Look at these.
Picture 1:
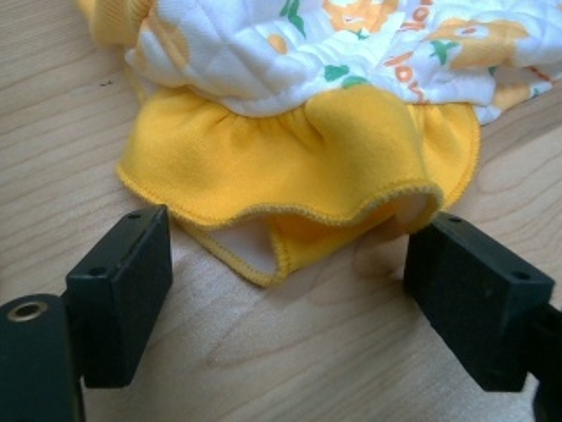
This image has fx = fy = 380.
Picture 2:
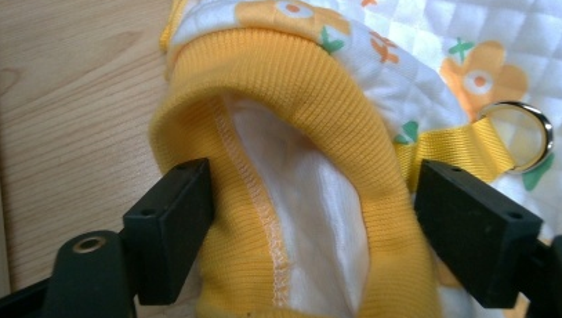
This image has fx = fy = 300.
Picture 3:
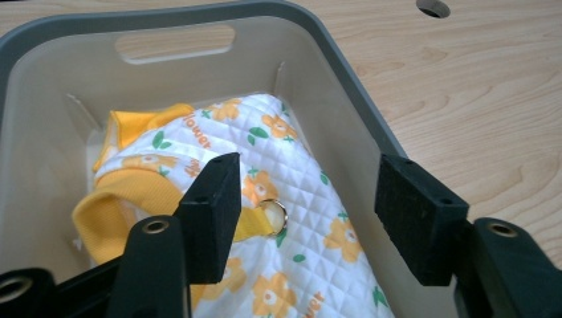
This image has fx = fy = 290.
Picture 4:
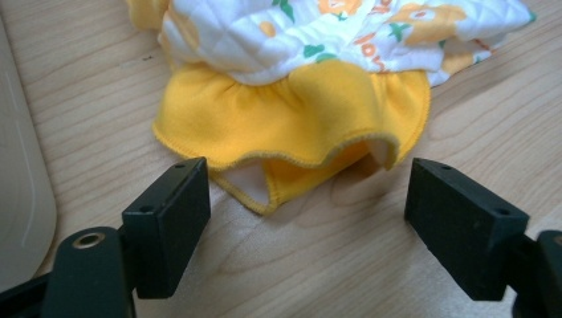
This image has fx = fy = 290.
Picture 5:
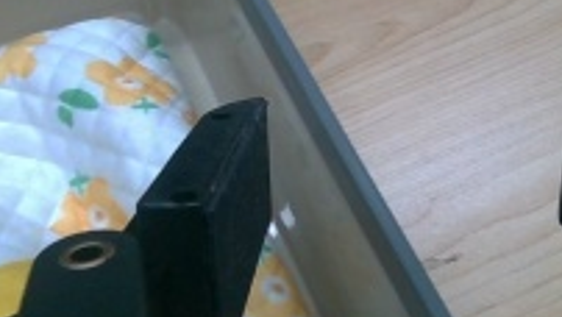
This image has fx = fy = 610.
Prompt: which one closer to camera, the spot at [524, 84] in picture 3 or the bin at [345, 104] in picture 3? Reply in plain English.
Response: The bin at [345, 104] in picture 3.

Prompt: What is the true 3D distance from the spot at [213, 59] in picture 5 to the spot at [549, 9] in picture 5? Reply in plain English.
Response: About 179 millimeters apart.

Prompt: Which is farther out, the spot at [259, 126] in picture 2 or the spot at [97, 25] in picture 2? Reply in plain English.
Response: The spot at [97, 25] in picture 2 is more distant.

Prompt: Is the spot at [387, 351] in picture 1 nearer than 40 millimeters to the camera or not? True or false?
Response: False.

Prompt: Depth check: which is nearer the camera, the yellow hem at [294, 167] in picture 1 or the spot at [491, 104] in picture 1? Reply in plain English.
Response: The yellow hem at [294, 167] in picture 1 is nearer.

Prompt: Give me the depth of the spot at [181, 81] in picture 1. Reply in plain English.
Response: Looks like 102 millimeters.

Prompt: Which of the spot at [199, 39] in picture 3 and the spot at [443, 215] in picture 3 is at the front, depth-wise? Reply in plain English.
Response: Closer: the spot at [443, 215] in picture 3

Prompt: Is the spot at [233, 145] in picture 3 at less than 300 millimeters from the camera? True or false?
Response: True.

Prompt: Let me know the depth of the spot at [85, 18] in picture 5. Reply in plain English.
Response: The depth is 272 millimeters.

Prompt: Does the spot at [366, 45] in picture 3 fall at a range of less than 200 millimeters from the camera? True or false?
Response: False.

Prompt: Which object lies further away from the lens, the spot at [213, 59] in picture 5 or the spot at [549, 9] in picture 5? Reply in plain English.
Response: My answer is the spot at [549, 9] in picture 5.

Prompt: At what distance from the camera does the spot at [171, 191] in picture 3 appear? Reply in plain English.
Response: The depth is 158 millimeters.

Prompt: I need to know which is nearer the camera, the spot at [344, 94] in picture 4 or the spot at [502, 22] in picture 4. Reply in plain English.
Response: I'd say the spot at [344, 94] in picture 4.

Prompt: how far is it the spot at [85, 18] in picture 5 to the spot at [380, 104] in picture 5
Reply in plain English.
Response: Straight line: 134 millimeters.

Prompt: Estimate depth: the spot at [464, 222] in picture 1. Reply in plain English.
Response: It's roughly 86 millimeters from the lens.

